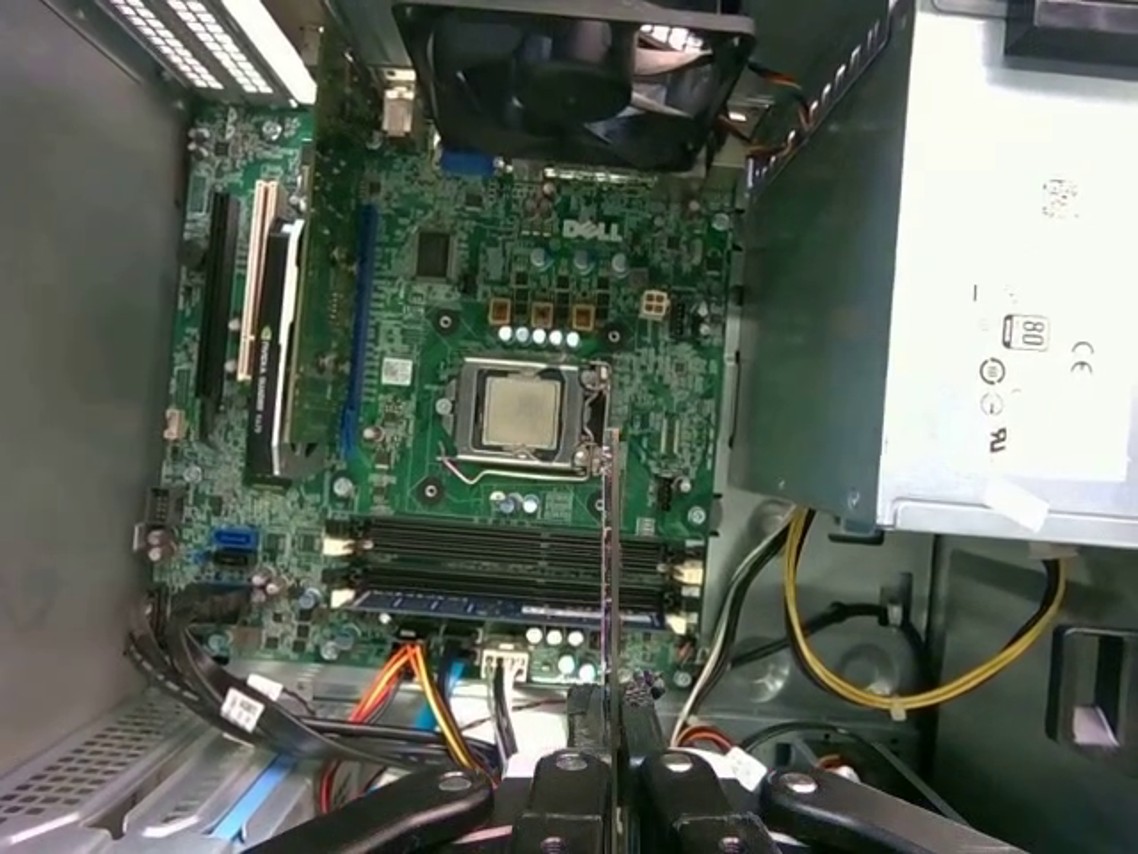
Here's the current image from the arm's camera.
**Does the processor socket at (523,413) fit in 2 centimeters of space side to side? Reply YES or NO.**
NO

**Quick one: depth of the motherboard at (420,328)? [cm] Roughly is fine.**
31

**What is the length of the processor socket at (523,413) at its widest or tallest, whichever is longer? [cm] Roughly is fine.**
7

